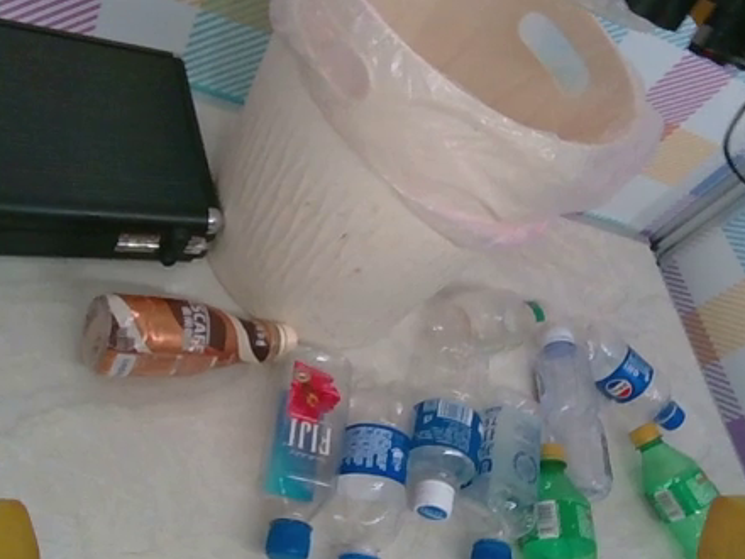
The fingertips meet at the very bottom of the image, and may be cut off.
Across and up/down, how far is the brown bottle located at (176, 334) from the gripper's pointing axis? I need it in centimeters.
13.1 left, then 16.8 down
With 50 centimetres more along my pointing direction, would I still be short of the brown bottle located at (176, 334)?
No.
